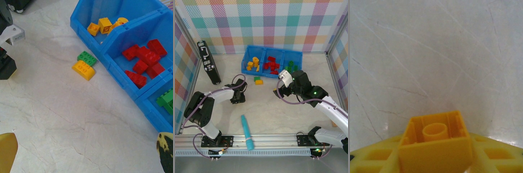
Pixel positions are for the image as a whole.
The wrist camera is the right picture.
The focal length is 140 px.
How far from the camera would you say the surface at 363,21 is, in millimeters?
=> 79
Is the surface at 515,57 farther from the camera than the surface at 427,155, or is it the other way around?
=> surface at 515,57
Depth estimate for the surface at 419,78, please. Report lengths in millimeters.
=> 85
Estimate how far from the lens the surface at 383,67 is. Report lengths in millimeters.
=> 84
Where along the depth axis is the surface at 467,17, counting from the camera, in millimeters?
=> 78
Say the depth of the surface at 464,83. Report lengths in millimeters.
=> 85
